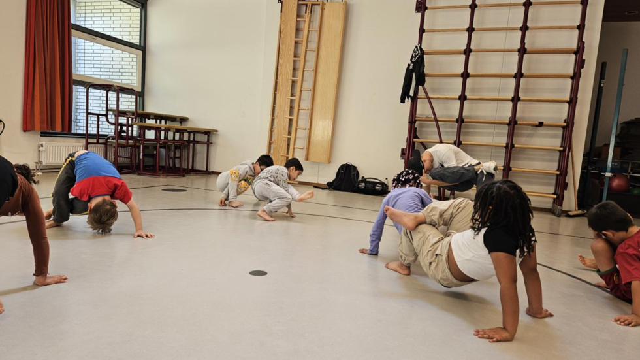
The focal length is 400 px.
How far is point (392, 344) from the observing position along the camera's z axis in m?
1.36

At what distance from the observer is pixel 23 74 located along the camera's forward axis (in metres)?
5.32

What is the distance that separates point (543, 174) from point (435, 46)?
7.64 feet

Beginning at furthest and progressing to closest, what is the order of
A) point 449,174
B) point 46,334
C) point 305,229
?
point 449,174 > point 305,229 > point 46,334

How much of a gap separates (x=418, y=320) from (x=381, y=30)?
17.5 feet

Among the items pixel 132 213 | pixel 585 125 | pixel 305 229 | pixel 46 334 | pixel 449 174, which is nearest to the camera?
pixel 46 334

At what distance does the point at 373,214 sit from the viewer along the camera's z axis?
13.8ft

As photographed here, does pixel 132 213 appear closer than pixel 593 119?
Yes

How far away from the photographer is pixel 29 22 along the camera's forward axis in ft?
17.2

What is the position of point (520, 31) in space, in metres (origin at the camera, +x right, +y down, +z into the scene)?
(2.69, -1.99, 5.33)

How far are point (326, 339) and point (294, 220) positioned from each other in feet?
7.14

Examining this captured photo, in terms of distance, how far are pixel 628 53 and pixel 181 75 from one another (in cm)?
751

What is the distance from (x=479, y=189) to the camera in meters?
1.52

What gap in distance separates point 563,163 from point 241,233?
4.35 metres

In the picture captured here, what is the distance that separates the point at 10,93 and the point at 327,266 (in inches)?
208

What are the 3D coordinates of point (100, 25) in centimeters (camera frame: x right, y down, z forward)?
(-386, -272, 700)

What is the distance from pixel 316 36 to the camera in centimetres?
636

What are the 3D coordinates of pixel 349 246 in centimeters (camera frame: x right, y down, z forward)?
(20, 45, 270)

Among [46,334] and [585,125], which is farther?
[585,125]

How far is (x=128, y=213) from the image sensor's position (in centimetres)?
326

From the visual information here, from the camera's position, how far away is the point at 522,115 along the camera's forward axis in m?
5.43

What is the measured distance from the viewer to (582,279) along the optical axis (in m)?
2.32

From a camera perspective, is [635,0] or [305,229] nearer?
[305,229]
